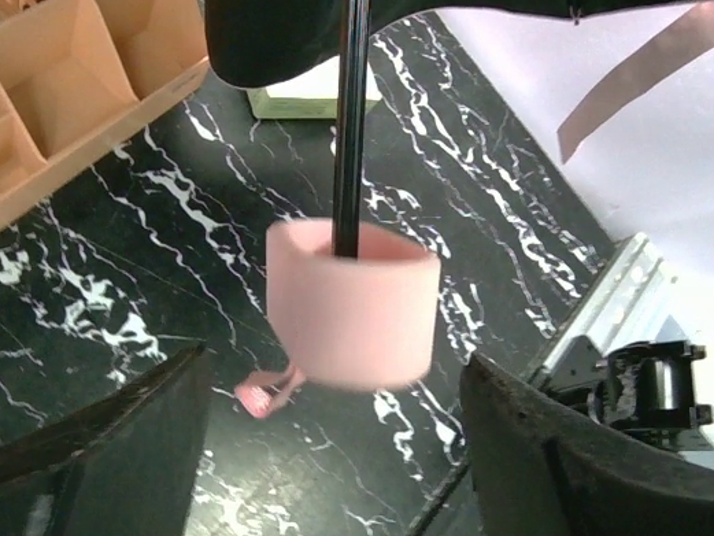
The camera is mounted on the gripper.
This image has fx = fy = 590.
1. If I'm looking through this camera, how far away is the spot at (x=33, y=215)?
A: 22.1 in B: 15.1 in C: 10.3 in
B
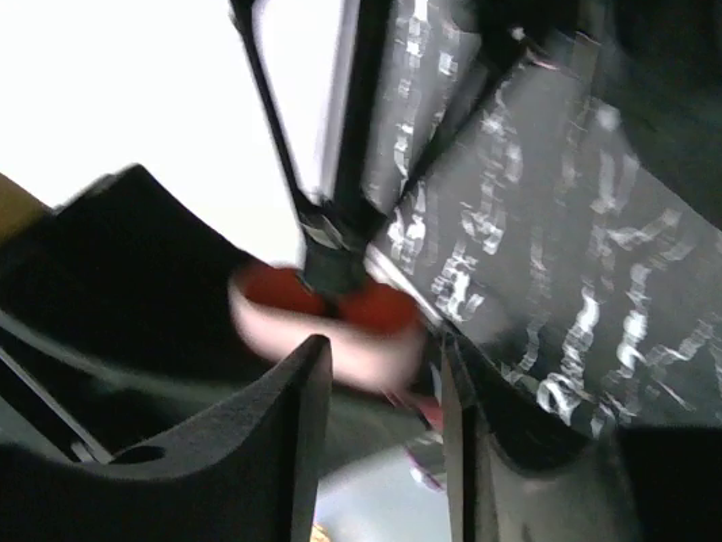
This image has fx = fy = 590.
2. If I'm looking through this camera, how far away is the spot at (x=31, y=422)?
A: 11.6 in B: 3.5 in C: 6.4 in
C
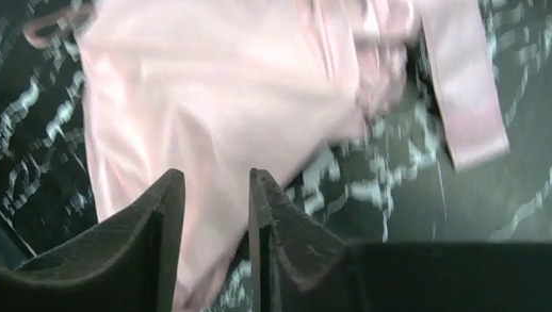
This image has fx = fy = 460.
3. If I'm looking through this camera, how far away is the spot at (x=400, y=184)?
A: 10.6 in B: 21.0 in
A
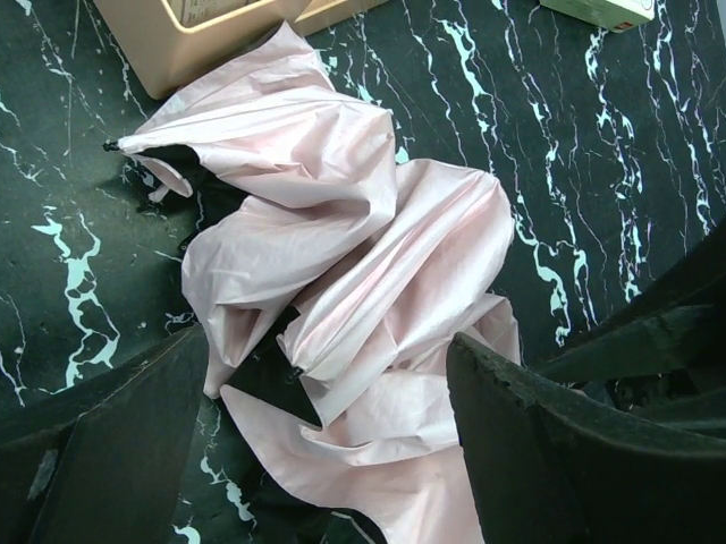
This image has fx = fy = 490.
4. If I'm looking through this camera, how far away is the spot at (x=427, y=366)?
A: 60.7 in B: 17.0 in C: 32.1 in D: 9.0 in
D
